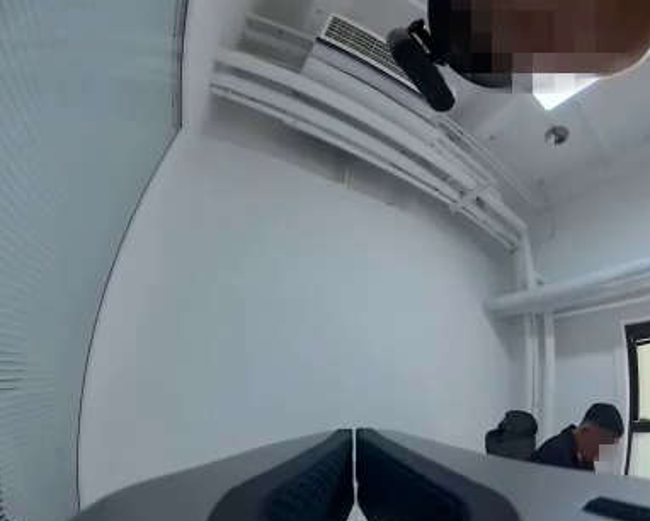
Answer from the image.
Point (196, 278) or point (220, 392), which one's closer? Answer: point (220, 392)
How far away does point (530, 138) sit from the point where this was shot? In cm, please. Answer: 187cm
Along the viewing direction, how far away is point (473, 400)? In cm, please. Answer: 169cm
Distance of point (199, 137) from the lens? In cm, please. Answer: 163cm
How far back from the lens is point (443, 217)? In cm, please. Answer: 237cm
